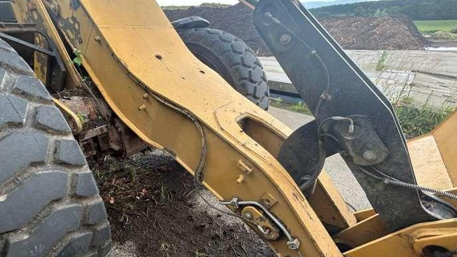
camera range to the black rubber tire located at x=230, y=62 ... 11 feet
